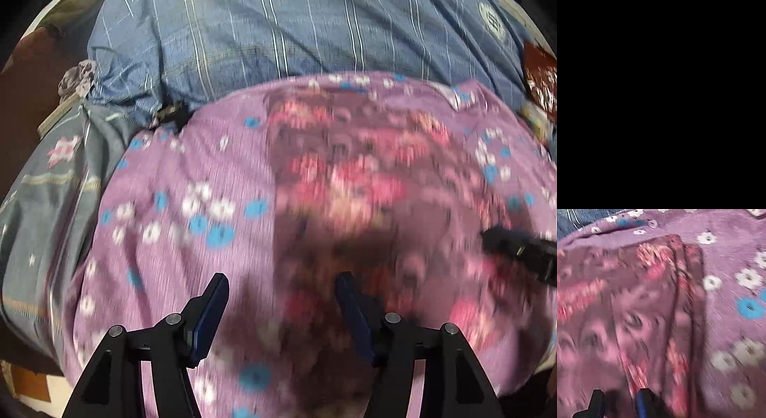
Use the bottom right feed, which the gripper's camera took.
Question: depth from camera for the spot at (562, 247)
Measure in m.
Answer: I'd say 0.363 meters.

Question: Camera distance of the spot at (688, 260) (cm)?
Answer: Close to 19.8 centimeters.

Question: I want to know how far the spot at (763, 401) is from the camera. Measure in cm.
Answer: The depth is 11.0 centimeters.

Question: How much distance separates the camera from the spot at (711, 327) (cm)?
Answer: Looks like 15.1 centimeters.

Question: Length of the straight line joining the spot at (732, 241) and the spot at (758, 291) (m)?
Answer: Straight line: 0.085 meters.

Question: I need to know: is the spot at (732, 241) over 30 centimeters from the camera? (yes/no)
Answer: no

